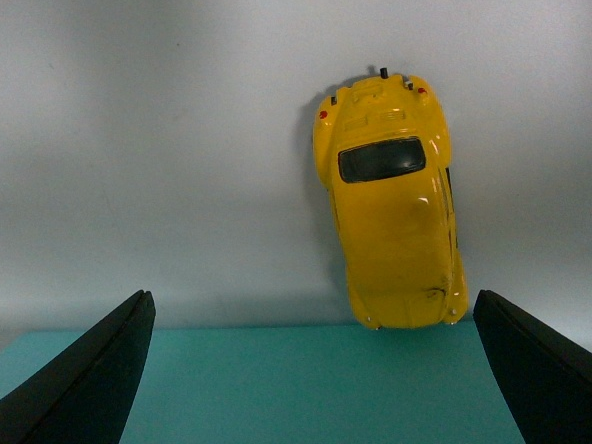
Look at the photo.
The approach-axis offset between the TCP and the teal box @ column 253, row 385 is 3.0 centimetres.
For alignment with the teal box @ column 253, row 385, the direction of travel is left.
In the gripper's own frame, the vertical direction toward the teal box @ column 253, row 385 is down.
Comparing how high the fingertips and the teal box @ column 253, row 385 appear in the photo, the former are higher.
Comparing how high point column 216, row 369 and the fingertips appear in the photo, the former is lower.
